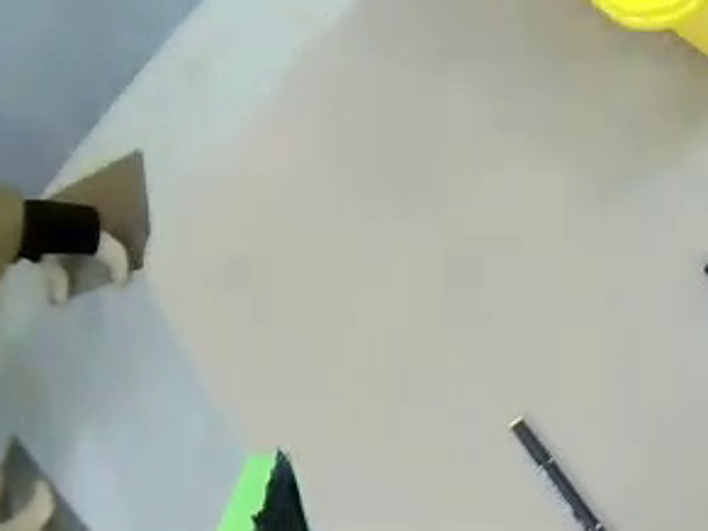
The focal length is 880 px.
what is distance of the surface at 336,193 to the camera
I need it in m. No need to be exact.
The depth is 0.7 m.
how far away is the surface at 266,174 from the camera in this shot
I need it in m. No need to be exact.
0.7 m from the camera.
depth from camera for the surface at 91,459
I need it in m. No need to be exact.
2.0 m, roughly.
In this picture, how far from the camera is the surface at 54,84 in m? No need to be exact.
Roughly 2.3 m.
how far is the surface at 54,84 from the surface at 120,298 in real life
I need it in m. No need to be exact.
Straight line: 0.7 m.
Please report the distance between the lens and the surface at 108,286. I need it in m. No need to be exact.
It's about 2.1 m away.
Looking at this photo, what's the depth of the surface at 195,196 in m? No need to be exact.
About 0.7 m from the camera.
